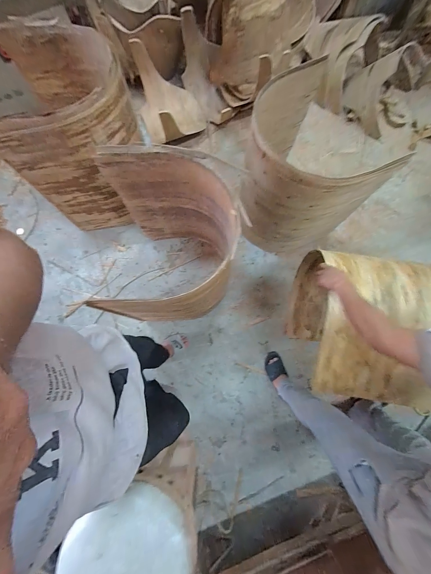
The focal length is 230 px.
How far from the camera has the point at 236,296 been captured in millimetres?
1361

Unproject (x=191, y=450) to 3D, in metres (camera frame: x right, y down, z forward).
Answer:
(-0.121, 0.822, 1.141)

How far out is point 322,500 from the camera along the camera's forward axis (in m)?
1.097

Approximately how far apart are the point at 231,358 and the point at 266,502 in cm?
69.1

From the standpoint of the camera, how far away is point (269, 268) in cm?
140.4

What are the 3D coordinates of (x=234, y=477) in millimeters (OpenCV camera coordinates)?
(97, 951, 1130)

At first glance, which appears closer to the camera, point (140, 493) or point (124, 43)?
point (140, 493)

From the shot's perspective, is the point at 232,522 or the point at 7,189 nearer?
the point at 232,522

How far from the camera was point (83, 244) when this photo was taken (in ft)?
4.639

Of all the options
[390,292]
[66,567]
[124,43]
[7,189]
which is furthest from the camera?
[7,189]

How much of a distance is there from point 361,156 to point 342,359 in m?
1.607

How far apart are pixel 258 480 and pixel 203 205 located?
138.1cm

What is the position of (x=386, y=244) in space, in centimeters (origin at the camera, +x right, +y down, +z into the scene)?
(112.7, -27.8, 149.3)

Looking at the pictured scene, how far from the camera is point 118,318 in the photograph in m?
1.302

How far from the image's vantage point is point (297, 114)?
1.200 metres

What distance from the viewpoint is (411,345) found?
497 millimetres

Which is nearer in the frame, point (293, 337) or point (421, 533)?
point (421, 533)

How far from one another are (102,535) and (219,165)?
110.8cm

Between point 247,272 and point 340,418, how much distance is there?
0.881m

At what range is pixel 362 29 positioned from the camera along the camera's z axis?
1.515 meters

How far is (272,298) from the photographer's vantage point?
1.390 m

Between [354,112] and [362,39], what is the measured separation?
40.2 centimetres

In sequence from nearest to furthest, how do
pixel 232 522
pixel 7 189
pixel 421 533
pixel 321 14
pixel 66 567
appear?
pixel 421 533 → pixel 66 567 → pixel 232 522 → pixel 7 189 → pixel 321 14
